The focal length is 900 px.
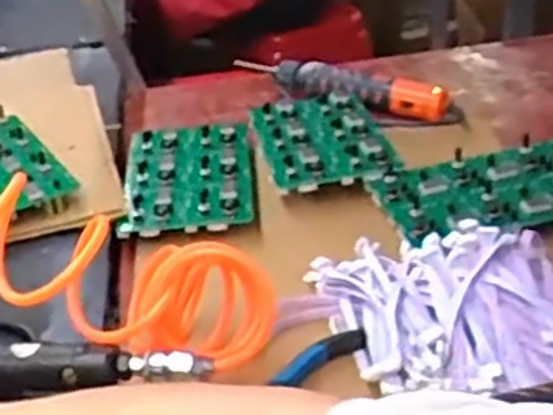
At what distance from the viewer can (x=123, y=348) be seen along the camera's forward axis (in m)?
0.651

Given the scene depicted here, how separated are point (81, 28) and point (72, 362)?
3.014 ft

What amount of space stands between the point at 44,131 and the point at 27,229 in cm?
23.5

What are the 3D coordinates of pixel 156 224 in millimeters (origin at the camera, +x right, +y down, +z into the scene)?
(-117, 17, 865)

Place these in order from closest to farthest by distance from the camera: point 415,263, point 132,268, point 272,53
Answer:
1. point 415,263
2. point 132,268
3. point 272,53

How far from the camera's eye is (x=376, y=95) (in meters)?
1.141

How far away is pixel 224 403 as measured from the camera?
38.4cm

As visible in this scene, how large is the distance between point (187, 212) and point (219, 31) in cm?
157.2

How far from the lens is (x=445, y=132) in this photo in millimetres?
1056

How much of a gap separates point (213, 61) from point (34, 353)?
201.0 cm

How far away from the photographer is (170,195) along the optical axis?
91.6 centimetres

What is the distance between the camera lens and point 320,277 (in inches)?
30.98

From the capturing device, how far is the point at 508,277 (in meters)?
0.740

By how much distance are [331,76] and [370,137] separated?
0.196 metres

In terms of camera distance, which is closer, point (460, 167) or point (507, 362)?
point (507, 362)

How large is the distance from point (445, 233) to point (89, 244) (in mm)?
335

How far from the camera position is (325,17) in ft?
8.340

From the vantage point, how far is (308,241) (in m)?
0.863

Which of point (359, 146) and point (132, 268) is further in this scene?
point (359, 146)

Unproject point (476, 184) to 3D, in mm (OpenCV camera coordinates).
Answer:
(198, -23, 905)

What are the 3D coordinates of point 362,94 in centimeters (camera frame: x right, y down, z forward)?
(10.8, -14.3, 113.8)

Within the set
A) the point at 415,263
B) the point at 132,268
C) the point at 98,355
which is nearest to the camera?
the point at 98,355
